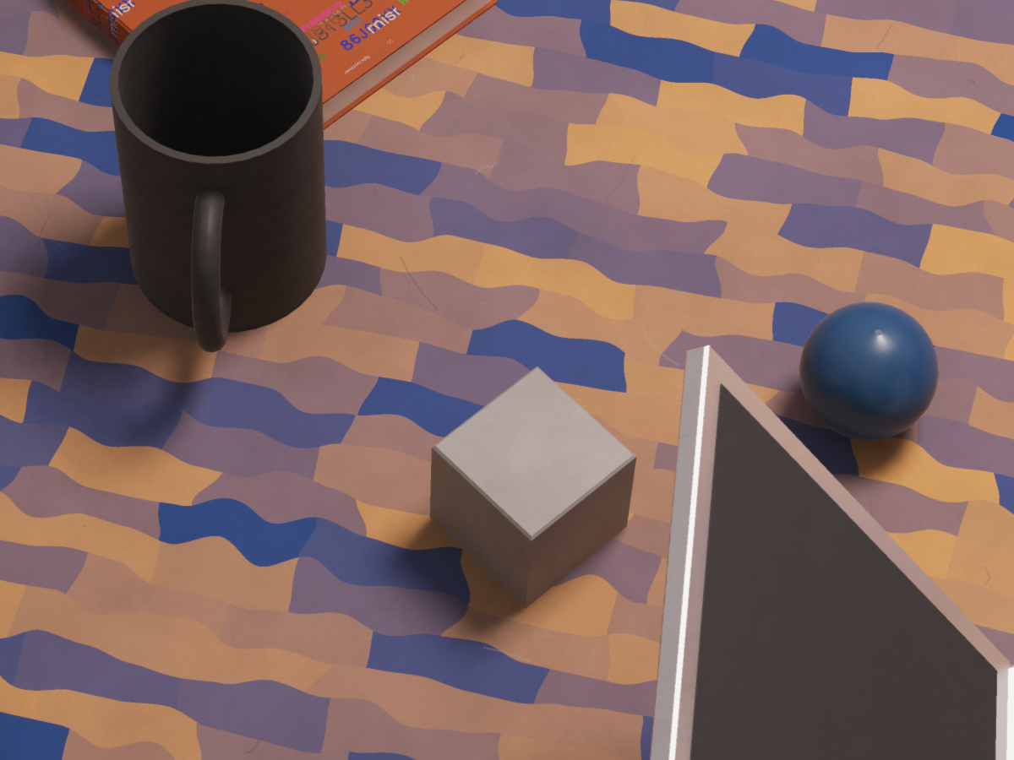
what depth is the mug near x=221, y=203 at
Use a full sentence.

The mug near x=221, y=203 has a depth from the camera of 104 centimeters.

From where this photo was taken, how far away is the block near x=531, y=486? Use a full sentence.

The block near x=531, y=486 lies at roughly 102 centimeters from the camera.

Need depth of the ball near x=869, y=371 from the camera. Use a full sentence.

In this image, the depth of the ball near x=869, y=371 is roughly 106 centimeters.

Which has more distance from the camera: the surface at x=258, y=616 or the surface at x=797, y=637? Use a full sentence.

Out of the surface at x=797, y=637 and the surface at x=258, y=616, the one further from the camera is the surface at x=258, y=616.

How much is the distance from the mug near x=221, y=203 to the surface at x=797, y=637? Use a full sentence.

The estimated distance from the surface at x=797, y=637 to the mug near x=221, y=203 is 27 centimeters.

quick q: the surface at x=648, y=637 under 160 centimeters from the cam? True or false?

true

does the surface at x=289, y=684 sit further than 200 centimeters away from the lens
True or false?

false

